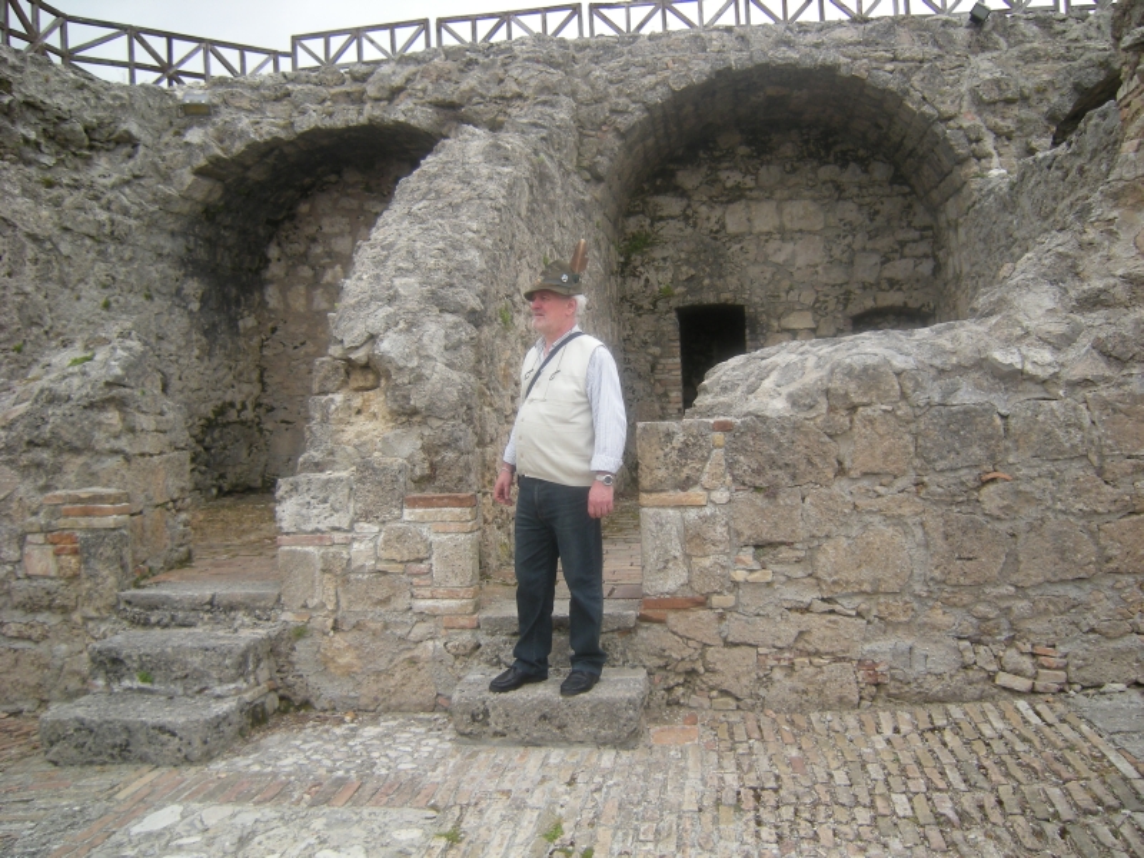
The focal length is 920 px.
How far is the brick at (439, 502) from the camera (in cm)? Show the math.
Opposite edges: (403, 501), (476, 499)
Real span ~ 32.1 cm
Apparent span = sqrt((476 - 403)**2 + (501 - 499)**2) = 73 px
Distance from the camera = focal length * real span / apparent span = 920 * 32.1 / 73 = 404.5 cm
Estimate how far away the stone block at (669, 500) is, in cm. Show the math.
Opposite edges: (638, 499), (707, 499)
Real span ~ 29.7 cm
Apparent span = 707 - 638 = 69 px
Distance from the camera = focal length * real span / apparent span = 920 * 29.7 / 69 = 396.0 cm
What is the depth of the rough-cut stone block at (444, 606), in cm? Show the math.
Opposite edges: (412, 608), (477, 606)
Real span ~ 29.4 cm
Apparent span = sqrt((477 - 412)**2 + (608 - 606)**2) = 65 px
Distance from the camera = focal length * real span / apparent span = 920 * 29.4 / 65 = 416.1 cm
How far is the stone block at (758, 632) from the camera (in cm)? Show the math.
Opposite edges: (726, 624), (798, 633)
Real span ~ 33.1 cm
Apparent span = sqrt((798 - 726)**2 + (633 - 624)**2) = 73 px
Distance from the camera = focal length * real span / apparent span = 920 * 33.1 / 73 = 417.2 cm
